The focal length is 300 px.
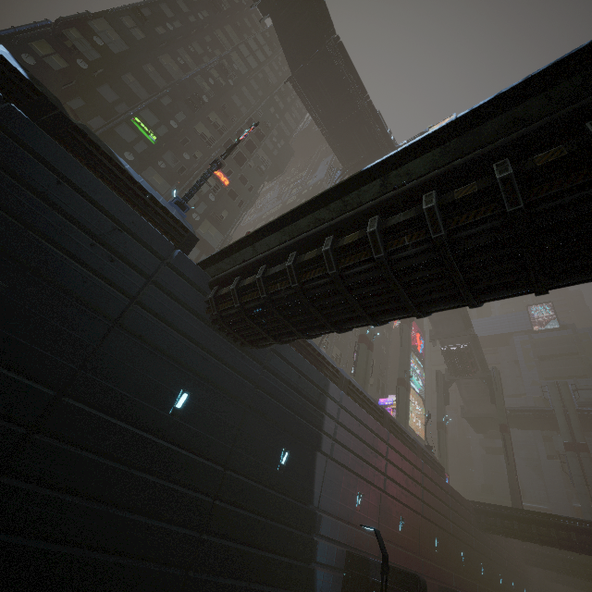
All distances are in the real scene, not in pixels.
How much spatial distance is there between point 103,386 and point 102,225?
5014 mm

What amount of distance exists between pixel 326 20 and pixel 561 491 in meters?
67.0

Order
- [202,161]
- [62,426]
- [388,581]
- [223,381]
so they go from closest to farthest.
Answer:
[62,426] < [223,381] < [388,581] < [202,161]

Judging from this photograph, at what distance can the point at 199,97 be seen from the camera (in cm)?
2795

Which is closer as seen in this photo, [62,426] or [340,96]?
[62,426]

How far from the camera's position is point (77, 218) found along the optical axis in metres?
9.01

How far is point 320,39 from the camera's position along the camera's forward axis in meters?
26.5

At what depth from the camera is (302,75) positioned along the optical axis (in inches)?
1123

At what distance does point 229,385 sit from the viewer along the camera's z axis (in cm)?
1166

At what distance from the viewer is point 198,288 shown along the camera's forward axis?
11711 millimetres

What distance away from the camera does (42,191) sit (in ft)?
27.9

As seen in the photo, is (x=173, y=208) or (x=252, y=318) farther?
(x=173, y=208)

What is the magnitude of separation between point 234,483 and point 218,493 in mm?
643

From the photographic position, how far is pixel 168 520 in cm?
911

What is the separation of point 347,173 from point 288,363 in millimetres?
25882

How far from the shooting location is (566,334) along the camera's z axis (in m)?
56.4

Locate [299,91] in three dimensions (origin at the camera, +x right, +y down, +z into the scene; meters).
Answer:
(0.33, -20.70, 29.91)

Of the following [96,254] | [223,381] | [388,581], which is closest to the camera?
[96,254]

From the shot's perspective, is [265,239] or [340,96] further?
[340,96]

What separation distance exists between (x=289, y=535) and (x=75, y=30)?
1311 inches

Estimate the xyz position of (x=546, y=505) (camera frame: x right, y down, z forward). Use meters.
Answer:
(37.88, 31.72, 44.81)

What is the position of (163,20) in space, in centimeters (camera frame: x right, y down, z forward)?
(-1218, -2526, 2717)

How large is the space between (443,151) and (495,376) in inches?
1744
